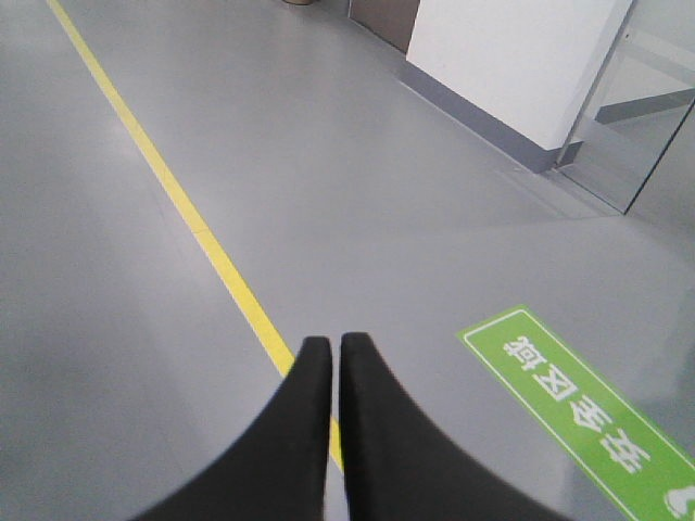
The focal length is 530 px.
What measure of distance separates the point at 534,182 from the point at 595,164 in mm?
295

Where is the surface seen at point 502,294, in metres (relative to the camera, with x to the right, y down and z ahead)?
(0.535, 0.186, 1.696)

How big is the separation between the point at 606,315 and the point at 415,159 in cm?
96.8

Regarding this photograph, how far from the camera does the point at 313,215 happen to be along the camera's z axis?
73.16 inches

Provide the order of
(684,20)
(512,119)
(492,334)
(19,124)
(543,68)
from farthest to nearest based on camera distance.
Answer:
(512,119), (543,68), (684,20), (19,124), (492,334)

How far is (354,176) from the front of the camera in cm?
210.0

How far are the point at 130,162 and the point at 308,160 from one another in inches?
27.37

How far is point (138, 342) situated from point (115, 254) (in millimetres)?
302

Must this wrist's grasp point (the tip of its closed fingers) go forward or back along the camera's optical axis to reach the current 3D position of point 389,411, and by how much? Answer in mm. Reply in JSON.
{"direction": "back", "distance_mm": 37}

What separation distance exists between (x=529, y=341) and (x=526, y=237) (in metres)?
0.532

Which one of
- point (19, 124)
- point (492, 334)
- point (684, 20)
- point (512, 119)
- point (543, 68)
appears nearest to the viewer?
point (492, 334)

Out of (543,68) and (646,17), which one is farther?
(543,68)

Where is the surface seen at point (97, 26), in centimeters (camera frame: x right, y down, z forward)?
(-122.1, -108.7, 279.7)

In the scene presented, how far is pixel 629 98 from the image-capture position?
2152 mm

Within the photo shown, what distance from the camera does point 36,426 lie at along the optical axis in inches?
39.89

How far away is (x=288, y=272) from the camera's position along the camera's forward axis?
1.611m

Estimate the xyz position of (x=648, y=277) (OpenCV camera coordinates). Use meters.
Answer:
(1.116, 0.146, 1.902)

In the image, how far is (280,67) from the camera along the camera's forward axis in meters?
2.787

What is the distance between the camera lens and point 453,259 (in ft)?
5.893

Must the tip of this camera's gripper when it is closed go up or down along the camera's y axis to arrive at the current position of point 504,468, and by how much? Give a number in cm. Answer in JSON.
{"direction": "down", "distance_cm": 43.4}

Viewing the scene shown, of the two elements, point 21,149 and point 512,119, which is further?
point 512,119

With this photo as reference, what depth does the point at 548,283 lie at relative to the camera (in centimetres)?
178.1

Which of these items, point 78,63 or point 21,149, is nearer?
point 21,149

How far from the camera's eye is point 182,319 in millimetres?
1249

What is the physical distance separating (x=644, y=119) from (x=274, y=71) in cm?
169.2

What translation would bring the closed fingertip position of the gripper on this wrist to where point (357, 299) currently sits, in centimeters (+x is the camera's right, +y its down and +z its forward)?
(7.3, 15.6, 145.5)

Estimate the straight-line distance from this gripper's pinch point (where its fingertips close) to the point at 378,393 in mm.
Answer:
33
